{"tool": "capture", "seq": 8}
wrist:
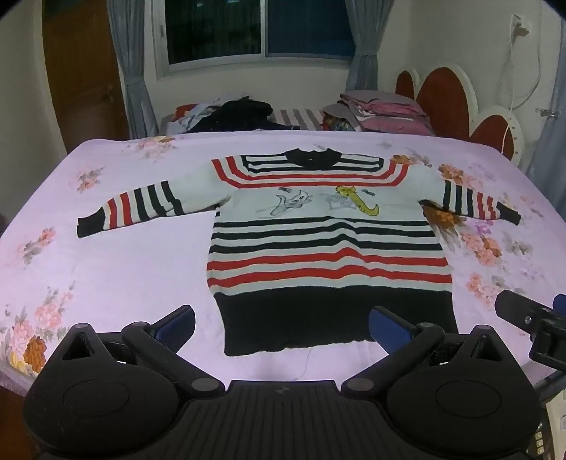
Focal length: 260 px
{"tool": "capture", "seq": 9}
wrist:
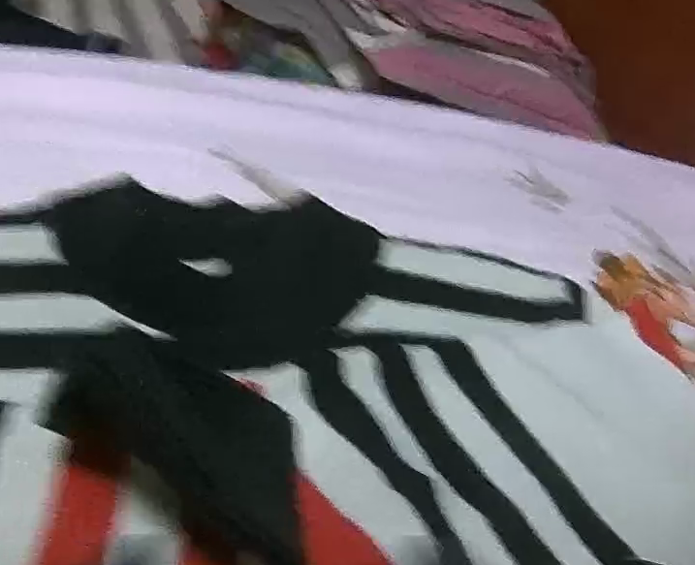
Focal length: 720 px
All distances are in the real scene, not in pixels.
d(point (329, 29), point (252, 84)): 0.65 m
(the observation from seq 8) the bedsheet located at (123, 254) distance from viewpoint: 0.44 m
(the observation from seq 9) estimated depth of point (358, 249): 0.35 m
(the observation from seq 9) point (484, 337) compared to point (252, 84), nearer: point (484, 337)
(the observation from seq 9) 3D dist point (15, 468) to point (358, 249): 0.21 m
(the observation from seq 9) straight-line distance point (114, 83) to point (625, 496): 0.36 m
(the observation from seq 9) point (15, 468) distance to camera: 0.18 m
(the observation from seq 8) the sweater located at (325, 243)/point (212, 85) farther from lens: point (212, 85)
